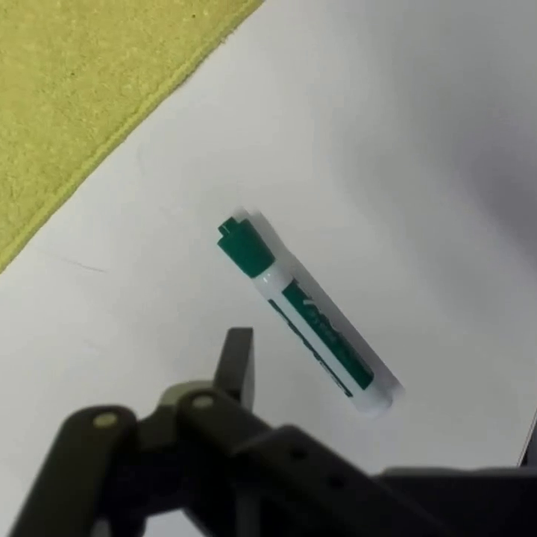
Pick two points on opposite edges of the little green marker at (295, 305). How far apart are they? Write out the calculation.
True span ≈ 12.0 cm
Edges: (224, 221), (384, 410)
Span in the image = √((384 - 224)² + (410 - 221)²) = 248 px
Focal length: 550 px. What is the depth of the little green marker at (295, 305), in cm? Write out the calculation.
Depth = focal length × true span / span in the image = 550 × 12.0 / 248 = 26.6 cm
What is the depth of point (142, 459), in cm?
10.8
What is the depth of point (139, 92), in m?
0.243
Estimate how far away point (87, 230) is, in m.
0.262
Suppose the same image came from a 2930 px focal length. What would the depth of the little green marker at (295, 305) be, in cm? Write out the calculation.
Depth = focal length × true span / span in the image = 2930 × 12.0 / 248 = 141.8 cm
